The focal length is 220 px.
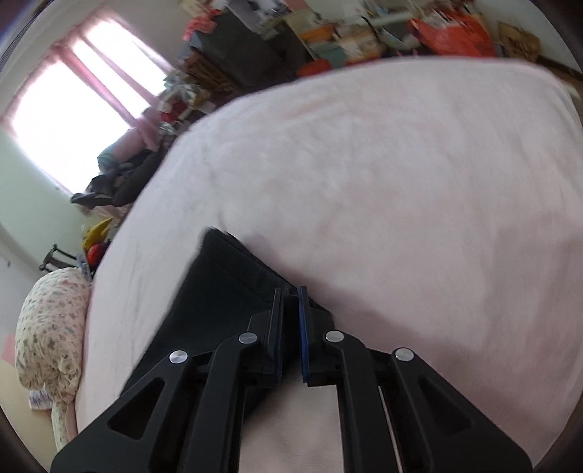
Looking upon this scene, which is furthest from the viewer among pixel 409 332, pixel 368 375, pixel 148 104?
pixel 148 104

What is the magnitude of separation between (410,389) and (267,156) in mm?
242

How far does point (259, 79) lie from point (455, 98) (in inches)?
57.43

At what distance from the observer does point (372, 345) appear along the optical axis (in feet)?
0.320

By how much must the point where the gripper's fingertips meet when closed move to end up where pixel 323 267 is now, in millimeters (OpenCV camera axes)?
(18, -18, 11)

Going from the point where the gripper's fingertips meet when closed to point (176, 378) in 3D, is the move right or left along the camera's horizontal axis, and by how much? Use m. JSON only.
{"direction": "left", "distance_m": 0.038}

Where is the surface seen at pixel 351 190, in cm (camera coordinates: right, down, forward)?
(4.1, -3.4, 15.4)

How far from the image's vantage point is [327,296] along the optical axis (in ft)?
0.420

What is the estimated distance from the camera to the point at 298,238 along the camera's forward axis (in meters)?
0.163

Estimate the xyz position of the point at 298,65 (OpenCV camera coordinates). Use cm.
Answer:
(4.2, -137.4, 141.3)

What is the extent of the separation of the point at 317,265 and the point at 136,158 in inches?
61.05

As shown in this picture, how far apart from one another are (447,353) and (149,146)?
1674 millimetres

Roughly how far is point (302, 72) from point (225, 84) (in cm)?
53.9

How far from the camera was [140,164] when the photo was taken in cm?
116.3

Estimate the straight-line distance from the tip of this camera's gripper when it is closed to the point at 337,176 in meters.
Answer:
0.099

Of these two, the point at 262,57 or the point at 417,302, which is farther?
the point at 262,57

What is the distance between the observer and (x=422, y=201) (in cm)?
11.6

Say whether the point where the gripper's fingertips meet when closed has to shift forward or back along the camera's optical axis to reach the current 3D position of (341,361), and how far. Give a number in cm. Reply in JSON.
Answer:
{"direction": "back", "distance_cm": 6.2}

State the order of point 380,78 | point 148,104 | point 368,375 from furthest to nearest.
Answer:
point 148,104 > point 380,78 > point 368,375

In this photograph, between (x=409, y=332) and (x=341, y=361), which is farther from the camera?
(x=409, y=332)

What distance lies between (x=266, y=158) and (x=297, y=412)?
23.4 cm

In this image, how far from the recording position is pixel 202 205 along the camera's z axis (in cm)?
27.8

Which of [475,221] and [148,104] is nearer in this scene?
[475,221]

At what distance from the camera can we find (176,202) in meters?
0.345

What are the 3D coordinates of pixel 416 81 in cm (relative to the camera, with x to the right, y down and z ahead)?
(13.1, -16.5, 16.9)

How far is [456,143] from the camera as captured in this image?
11.6 cm

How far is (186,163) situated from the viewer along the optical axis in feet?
1.414
